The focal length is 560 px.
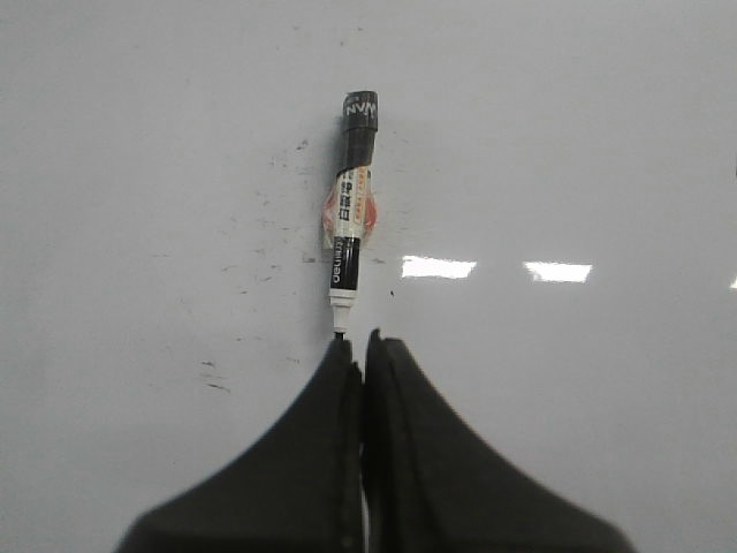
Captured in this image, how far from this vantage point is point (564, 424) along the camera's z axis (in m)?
0.33

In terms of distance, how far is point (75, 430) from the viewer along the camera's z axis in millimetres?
316

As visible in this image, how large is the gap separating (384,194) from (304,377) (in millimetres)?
116

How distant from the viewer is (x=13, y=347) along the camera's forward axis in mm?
321

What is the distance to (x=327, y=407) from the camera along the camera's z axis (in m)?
0.09

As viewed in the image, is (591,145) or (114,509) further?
(591,145)

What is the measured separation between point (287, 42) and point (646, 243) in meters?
0.25

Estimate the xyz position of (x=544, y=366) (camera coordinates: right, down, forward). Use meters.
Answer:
(0.102, 0.068, 0.332)

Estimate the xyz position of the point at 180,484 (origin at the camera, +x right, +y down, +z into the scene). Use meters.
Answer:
(-0.105, 0.129, 0.315)

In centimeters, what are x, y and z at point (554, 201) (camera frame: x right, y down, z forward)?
(11.0, -3.0, 33.7)

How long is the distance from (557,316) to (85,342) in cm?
27.1

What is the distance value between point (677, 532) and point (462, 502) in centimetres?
33.5

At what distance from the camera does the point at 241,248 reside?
0.33 m

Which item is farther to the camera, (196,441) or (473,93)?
(473,93)

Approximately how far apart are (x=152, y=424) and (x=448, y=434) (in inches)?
11.07

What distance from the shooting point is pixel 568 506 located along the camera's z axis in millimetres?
62

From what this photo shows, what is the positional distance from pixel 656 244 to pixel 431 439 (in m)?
0.31

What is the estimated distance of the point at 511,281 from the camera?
333mm

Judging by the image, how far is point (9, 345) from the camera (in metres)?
0.32

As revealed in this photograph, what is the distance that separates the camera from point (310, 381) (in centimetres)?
10.1
